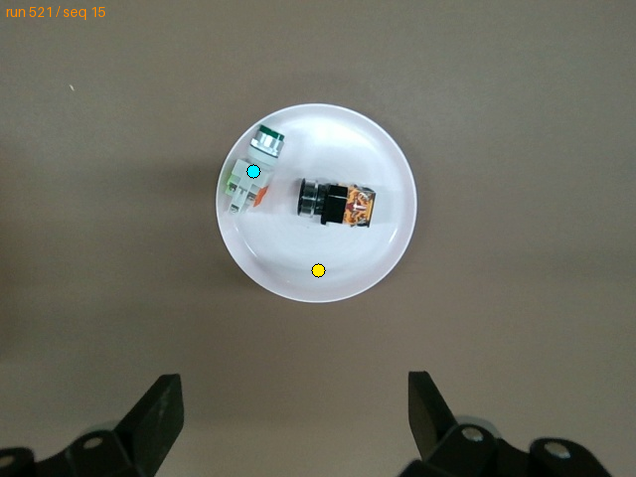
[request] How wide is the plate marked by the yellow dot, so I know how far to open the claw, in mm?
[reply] About 184 mm across.
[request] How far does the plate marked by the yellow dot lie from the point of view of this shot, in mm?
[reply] That's 382 mm.
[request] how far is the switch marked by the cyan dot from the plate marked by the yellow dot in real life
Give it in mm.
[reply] That's roughly 118 mm.
